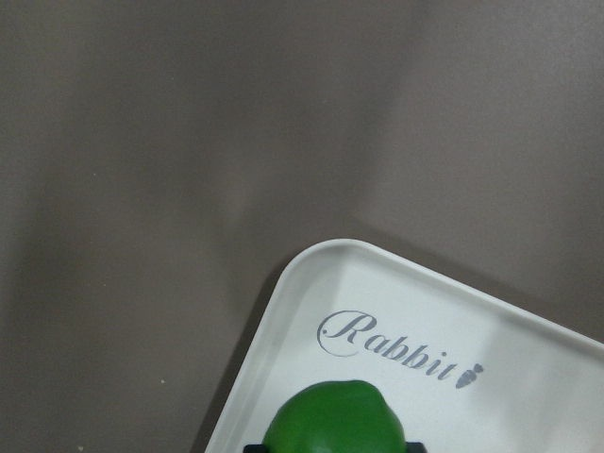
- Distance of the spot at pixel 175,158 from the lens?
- Close to 0.222 m.
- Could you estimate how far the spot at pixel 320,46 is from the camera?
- 0.213 m, roughly.
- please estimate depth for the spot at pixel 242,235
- Its depth is about 0.227 m.
